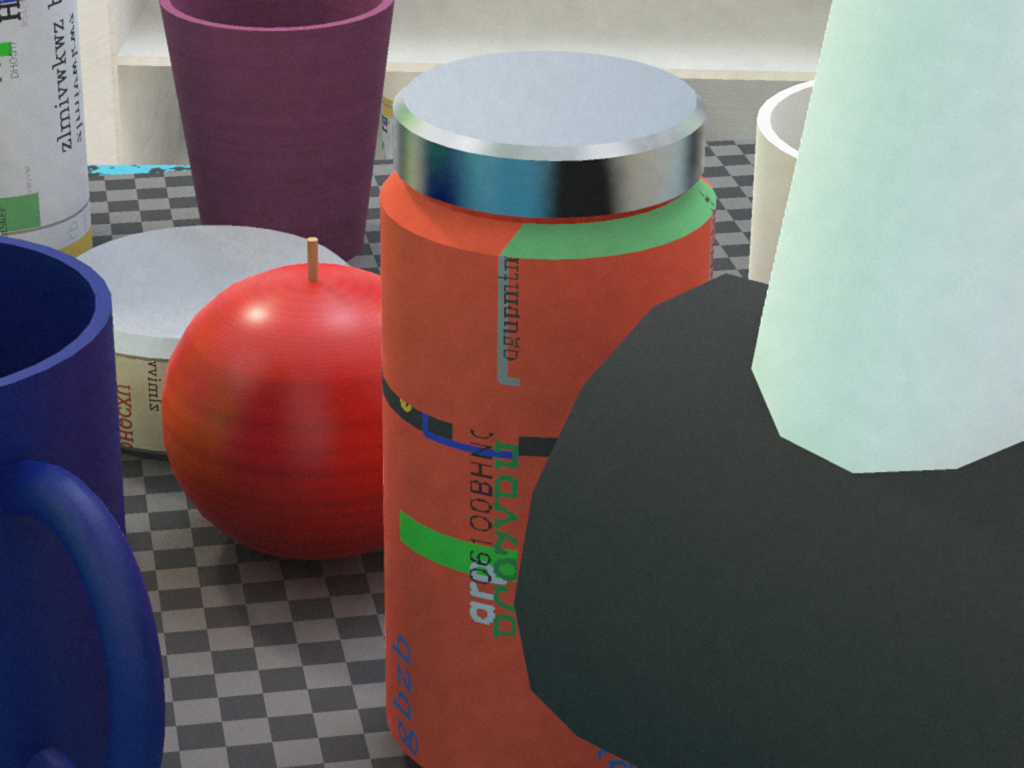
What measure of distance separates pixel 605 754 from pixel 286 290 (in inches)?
5.60

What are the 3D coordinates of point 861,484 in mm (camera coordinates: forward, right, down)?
(368, 50, 14)

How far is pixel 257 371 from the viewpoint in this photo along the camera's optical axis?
575 millimetres

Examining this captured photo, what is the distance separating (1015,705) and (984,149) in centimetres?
7.7

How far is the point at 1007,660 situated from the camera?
1.137 feet

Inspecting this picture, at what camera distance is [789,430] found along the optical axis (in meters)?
0.378

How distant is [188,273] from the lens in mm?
680

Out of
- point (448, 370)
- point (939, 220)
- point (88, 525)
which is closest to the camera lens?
point (939, 220)

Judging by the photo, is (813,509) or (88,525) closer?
(813,509)

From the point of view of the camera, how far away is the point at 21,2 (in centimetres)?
68.3

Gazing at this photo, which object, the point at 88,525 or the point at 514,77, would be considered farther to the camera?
the point at 514,77

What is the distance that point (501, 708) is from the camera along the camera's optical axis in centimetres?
50.5

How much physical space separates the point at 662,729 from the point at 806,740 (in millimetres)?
31

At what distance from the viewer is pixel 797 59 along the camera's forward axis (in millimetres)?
2068

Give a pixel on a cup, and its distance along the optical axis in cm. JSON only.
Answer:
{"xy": [281, 111], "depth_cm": 74.1}

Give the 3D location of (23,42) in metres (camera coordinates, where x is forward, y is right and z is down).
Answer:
(0.687, -0.132, -0.092)

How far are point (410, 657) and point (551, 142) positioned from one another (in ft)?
0.381

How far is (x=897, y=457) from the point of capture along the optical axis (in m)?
0.368
